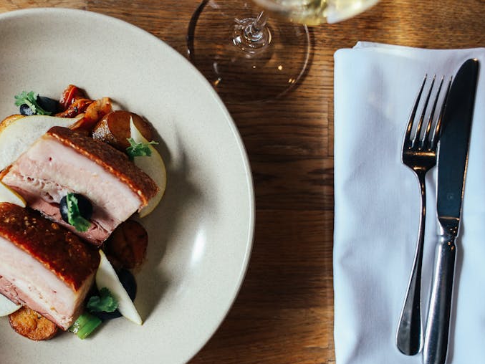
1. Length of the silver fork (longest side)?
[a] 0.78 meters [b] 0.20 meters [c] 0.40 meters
b
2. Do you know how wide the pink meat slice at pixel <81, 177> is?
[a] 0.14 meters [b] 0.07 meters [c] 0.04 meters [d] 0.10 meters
b
